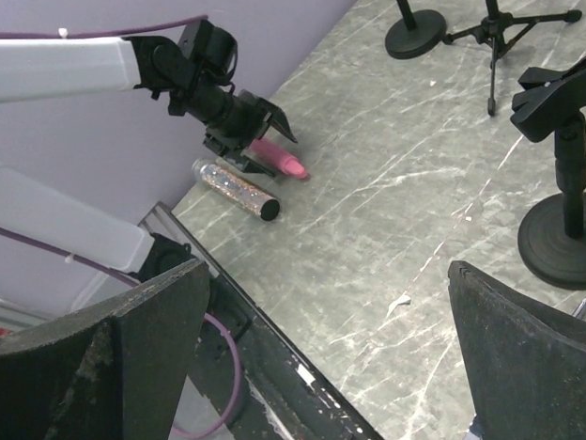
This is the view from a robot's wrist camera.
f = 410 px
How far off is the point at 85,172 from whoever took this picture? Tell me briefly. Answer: Along the camera's viewing axis, the point at 85,172 is 75.6 cm out.
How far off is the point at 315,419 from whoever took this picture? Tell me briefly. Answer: Along the camera's viewing axis, the point at 315,419 is 46.0 cm out.
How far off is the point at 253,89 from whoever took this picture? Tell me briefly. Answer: Along the camera's viewing axis, the point at 253,89 is 86.8 cm out.
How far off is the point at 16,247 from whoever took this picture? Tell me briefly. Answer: Along the camera's viewing axis, the point at 16,247 is 74.6 cm out.
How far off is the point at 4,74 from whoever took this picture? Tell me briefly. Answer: Along the camera's viewing axis, the point at 4,74 is 40.4 cm out.
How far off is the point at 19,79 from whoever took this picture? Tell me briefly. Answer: Along the camera's viewing axis, the point at 19,79 is 41.2 cm out.
